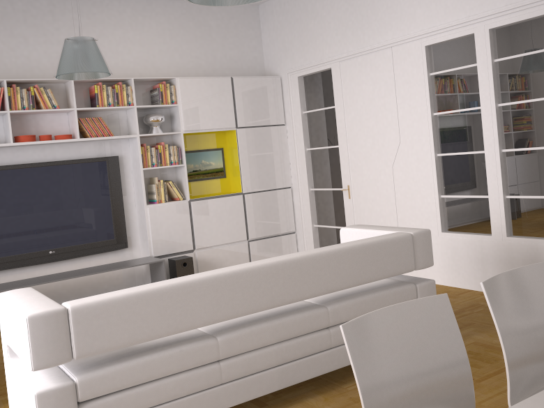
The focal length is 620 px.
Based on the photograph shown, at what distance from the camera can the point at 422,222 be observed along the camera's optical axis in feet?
20.6

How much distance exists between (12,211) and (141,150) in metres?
1.51

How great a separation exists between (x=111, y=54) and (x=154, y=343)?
4.81 m

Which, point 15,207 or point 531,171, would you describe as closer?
point 531,171

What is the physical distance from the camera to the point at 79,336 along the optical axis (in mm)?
2970

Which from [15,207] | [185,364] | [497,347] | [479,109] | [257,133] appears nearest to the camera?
[185,364]

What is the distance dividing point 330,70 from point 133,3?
2.91 m

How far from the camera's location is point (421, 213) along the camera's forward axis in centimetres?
627

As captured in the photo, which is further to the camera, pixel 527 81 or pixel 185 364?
pixel 527 81

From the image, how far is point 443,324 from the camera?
2112 millimetres

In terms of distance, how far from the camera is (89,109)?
6783 mm

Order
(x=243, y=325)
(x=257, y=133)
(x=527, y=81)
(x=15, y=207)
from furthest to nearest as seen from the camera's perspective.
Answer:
(x=257, y=133) → (x=15, y=207) → (x=527, y=81) → (x=243, y=325)

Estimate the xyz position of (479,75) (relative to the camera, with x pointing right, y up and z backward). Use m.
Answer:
(1.86, 1.15, -5.44)

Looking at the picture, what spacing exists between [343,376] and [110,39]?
5.03 metres

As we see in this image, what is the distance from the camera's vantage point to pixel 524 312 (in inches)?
92.4

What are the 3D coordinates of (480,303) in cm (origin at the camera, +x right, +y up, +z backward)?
(182, -86, -537)

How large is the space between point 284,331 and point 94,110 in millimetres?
4327

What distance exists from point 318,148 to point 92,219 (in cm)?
280

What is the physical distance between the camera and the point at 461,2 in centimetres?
549

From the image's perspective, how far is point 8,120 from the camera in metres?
6.35

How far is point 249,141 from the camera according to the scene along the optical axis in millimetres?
7838

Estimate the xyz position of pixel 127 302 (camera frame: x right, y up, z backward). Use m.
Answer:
(-0.71, -0.48, -3.09)

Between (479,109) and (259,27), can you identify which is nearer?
(479,109)
